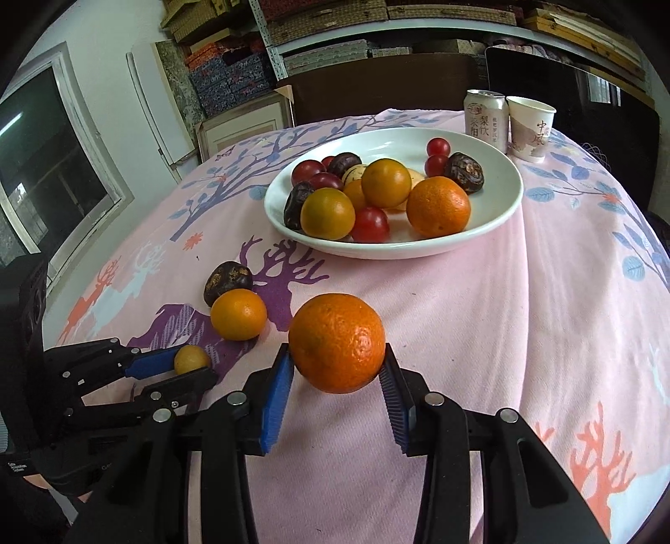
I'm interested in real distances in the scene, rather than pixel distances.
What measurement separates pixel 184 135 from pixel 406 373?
5.456ft

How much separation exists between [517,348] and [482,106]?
0.292m

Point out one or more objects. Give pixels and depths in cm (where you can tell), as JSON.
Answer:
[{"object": "white plate", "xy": [494, 217]}, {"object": "drink can", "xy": [486, 119], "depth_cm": 23.5}, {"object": "paper cup", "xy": [530, 127], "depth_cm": 20.8}]

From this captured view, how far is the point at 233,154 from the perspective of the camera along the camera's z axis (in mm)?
532

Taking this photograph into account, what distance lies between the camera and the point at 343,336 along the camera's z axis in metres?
0.095

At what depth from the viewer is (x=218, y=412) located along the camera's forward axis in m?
0.067

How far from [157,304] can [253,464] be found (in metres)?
0.206

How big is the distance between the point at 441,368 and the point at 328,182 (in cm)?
17.3

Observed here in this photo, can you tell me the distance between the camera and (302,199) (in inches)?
7.32

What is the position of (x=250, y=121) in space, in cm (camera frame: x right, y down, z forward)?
(-43.0, -81.6, 104.8)

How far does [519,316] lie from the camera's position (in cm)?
13.3

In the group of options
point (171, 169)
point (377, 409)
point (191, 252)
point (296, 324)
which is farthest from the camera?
point (171, 169)

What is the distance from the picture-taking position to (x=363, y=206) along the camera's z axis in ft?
0.610

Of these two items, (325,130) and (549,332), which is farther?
(325,130)

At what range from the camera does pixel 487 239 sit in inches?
7.14

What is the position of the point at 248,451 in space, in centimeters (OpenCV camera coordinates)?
(-2.6, 4.9, 6.2)

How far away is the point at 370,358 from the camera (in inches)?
3.82

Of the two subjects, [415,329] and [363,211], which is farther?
[363,211]
